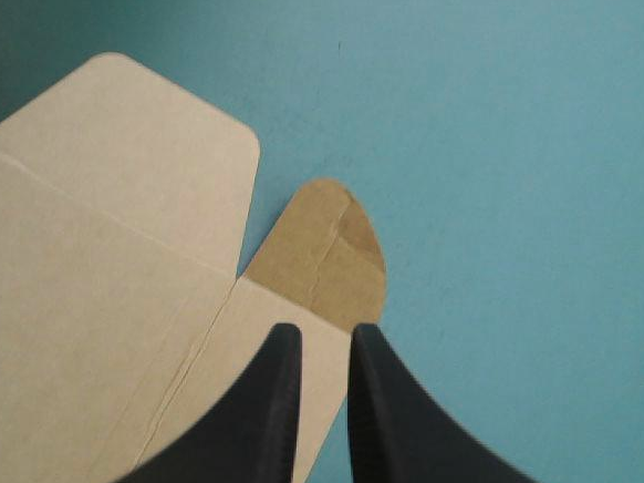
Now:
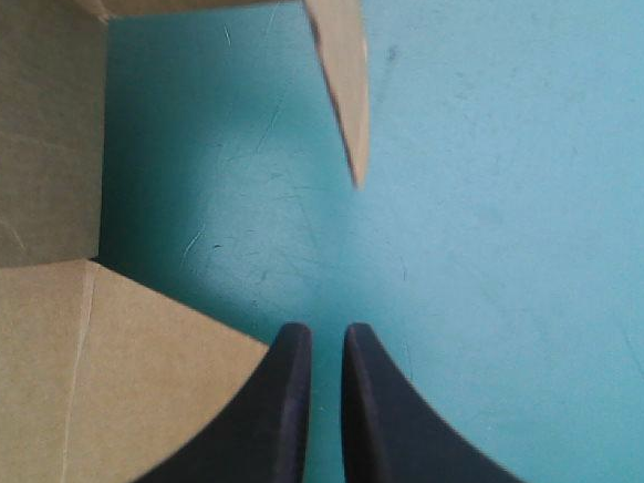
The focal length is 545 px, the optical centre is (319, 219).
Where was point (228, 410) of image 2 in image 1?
on the gripper
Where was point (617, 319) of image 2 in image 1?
hidden
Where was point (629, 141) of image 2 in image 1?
[478, 335]
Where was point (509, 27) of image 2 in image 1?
[409, 230]
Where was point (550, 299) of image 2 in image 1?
hidden
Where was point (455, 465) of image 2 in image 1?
on the gripper
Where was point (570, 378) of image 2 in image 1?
out of view
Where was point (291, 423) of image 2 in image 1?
on the gripper
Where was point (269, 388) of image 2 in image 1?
on the gripper
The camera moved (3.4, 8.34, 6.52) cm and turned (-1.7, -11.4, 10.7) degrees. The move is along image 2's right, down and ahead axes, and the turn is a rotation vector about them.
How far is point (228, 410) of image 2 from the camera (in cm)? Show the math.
Match in image 1: it moves with the camera, so can't triangulate
Depth by eye ≈ 8.2 cm
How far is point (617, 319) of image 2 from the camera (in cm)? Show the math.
Match in image 1: hidden, so can't triangulate
Depth by eye ≈ 28.3 cm
